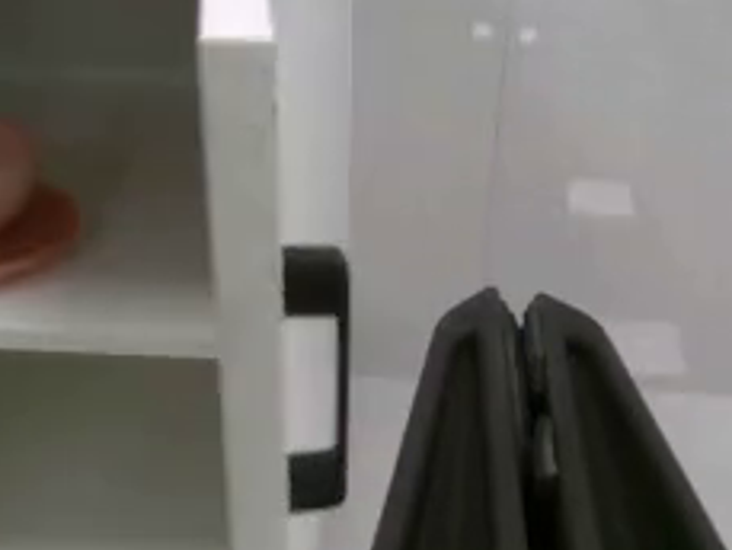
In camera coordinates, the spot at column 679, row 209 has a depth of 130 centimeters.
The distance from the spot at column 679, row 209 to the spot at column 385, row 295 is 39 centimeters.
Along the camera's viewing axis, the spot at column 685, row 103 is 123 centimeters out.
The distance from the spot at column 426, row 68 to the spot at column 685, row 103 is 31 centimeters.
